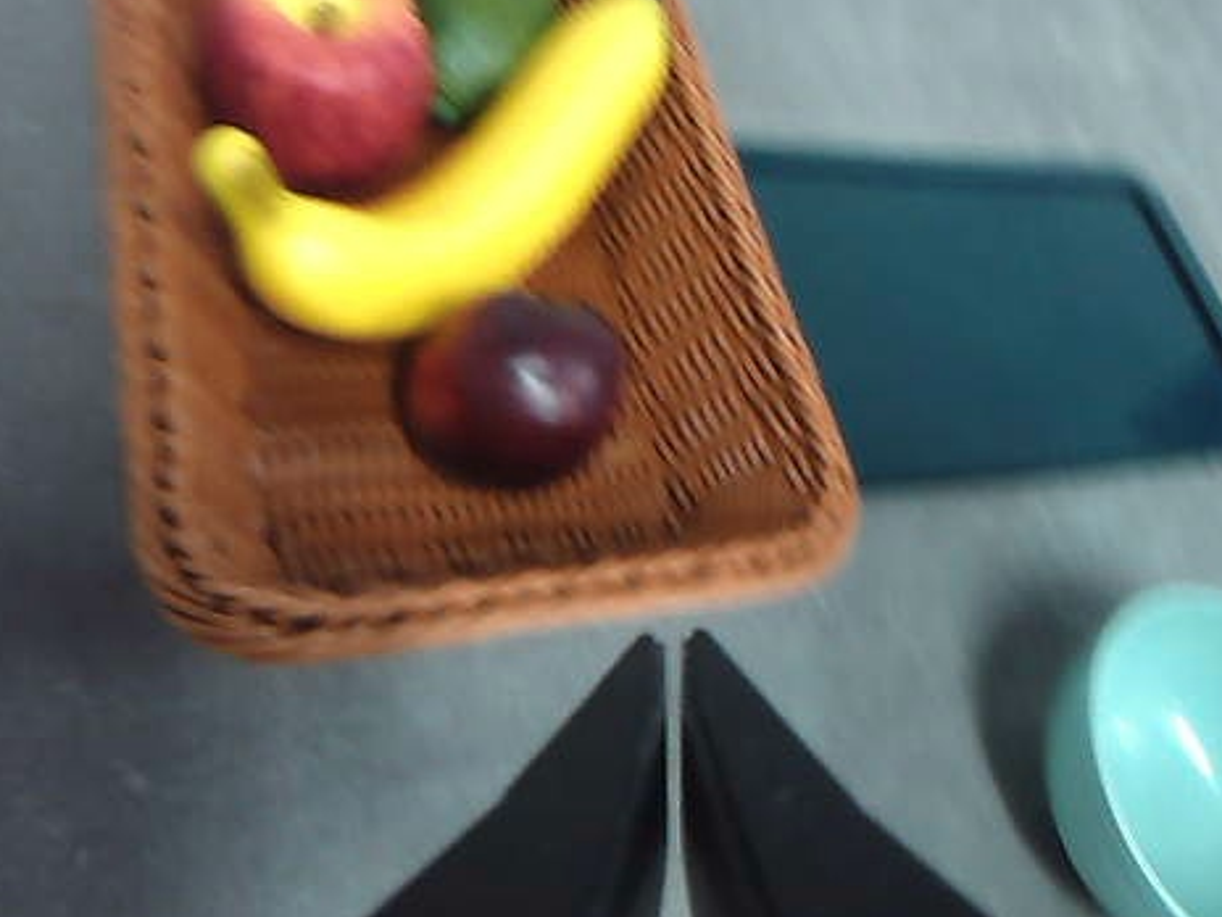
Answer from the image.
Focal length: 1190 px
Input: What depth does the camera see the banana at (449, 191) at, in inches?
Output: 14.7 inches
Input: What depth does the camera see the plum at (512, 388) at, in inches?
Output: 12.9 inches
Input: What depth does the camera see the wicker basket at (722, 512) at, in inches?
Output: 14.8 inches
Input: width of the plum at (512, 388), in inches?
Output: 2.5 inches
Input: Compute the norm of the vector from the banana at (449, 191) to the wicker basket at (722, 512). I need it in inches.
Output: 5.2 inches
